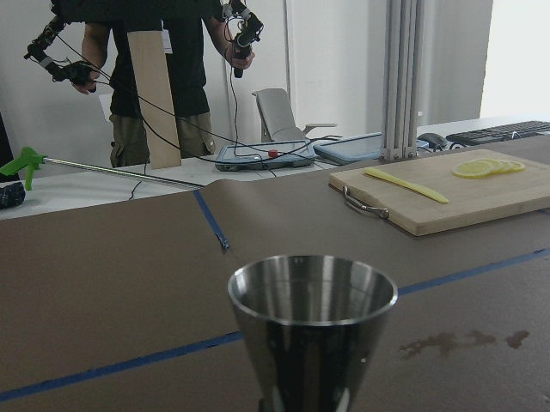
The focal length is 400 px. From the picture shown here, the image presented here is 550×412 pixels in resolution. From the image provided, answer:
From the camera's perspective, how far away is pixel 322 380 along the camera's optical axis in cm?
16.0

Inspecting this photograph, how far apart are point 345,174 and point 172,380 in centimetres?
45.5

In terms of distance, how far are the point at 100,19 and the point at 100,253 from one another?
2.773 feet

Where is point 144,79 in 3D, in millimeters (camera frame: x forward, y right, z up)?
(1144, -374, 370)

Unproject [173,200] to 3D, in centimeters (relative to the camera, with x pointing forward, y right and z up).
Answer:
(64.7, -16.5, 1.3)

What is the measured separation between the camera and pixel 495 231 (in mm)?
470

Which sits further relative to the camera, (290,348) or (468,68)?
(468,68)

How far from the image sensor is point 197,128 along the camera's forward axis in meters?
1.63

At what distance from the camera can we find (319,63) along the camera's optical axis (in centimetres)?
265.3

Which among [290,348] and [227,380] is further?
[227,380]

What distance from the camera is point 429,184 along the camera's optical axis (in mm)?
584

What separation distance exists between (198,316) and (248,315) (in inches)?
8.05

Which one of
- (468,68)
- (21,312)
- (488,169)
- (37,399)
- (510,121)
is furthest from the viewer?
(468,68)

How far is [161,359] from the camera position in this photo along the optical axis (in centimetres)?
30.4

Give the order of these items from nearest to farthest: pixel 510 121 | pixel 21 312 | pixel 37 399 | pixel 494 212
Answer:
pixel 37 399 → pixel 21 312 → pixel 494 212 → pixel 510 121

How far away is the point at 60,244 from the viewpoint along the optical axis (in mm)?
512

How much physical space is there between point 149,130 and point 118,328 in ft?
3.09

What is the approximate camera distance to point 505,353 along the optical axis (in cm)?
28.8

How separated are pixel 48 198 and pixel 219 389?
0.93 m

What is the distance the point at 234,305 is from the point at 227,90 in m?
2.49

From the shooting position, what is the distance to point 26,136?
7.132ft

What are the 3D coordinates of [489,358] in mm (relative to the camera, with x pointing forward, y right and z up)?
(283, 152, -107)

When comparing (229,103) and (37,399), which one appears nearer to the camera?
(37,399)
